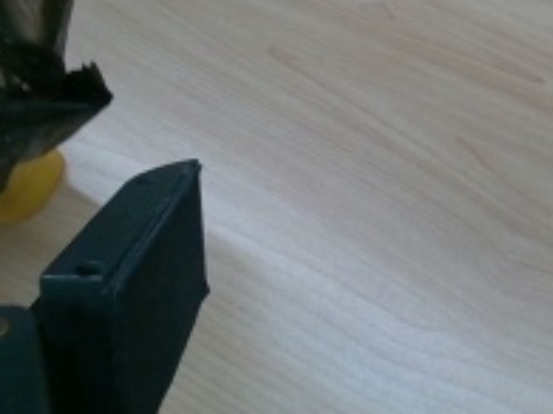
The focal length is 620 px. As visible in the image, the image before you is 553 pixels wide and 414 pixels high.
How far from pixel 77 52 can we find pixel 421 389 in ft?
0.84

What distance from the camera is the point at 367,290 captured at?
28.4cm

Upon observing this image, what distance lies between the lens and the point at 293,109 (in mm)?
327

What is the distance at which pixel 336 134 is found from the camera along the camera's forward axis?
319 mm

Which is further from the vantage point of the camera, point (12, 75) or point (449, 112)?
point (449, 112)

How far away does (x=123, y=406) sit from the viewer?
74mm

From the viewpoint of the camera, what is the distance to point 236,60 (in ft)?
1.12

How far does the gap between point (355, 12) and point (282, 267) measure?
15.8 cm

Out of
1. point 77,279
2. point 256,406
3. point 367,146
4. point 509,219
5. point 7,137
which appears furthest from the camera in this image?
point 367,146

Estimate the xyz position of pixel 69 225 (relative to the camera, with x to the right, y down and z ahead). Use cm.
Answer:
(-9.9, 0.8, 31.1)

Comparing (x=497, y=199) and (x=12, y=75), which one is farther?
(x=497, y=199)

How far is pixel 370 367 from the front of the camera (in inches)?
10.68

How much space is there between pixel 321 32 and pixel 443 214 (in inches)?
5.02

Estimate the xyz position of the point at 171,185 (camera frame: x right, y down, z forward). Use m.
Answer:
(-0.015, -0.003, 0.092)

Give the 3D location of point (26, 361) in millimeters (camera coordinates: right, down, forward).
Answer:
(-24, 15, 65)

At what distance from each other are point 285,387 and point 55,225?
0.14m

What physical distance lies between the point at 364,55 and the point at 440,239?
0.377 feet

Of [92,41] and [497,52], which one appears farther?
[92,41]

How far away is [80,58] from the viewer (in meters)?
0.35

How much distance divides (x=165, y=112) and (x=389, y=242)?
0.14 meters

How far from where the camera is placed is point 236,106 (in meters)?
0.33

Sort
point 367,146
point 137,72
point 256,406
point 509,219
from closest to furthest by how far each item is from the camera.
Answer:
point 256,406
point 509,219
point 367,146
point 137,72

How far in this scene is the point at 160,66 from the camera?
1.130 ft
